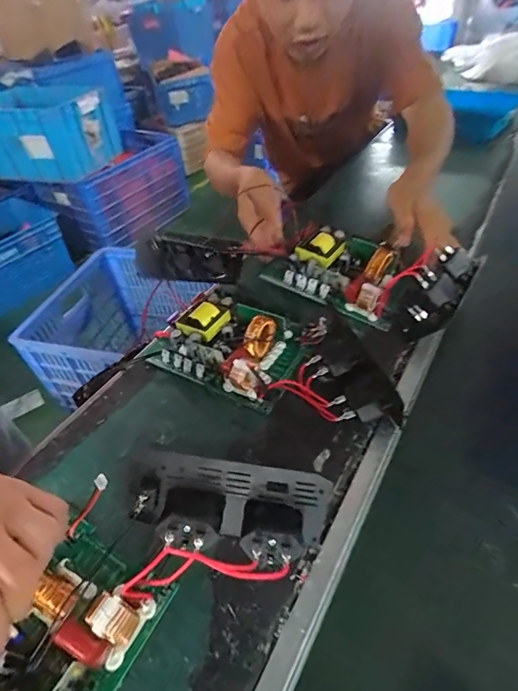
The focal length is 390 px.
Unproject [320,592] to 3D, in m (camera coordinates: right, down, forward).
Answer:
(0.042, 0.166, 0.264)

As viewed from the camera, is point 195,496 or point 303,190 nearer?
point 195,496

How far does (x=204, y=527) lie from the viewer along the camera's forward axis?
25.6cm

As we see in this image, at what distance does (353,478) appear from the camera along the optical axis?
32.1 centimetres

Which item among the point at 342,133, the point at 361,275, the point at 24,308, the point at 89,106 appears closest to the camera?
the point at 361,275

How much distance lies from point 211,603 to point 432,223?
0.445 metres

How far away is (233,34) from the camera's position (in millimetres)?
701

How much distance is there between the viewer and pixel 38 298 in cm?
180.1

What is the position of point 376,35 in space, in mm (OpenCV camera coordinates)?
(195, -512, 648)

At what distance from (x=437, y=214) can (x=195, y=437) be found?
378 mm

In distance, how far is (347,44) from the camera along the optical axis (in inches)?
28.88

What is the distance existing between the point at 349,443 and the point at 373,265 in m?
0.205

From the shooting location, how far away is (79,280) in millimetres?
1221

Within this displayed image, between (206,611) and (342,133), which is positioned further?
(342,133)

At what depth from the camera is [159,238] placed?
452 millimetres

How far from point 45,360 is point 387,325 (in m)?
0.900

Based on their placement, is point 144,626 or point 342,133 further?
point 342,133

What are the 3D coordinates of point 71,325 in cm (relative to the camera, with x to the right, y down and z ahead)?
(-56.0, -6.0, 117.5)

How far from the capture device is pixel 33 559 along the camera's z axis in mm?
228

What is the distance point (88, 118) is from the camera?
5.424 ft

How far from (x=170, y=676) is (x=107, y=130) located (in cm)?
205.8

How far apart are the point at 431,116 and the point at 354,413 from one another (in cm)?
46.5

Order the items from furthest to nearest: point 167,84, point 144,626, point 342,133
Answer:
point 167,84 > point 342,133 > point 144,626
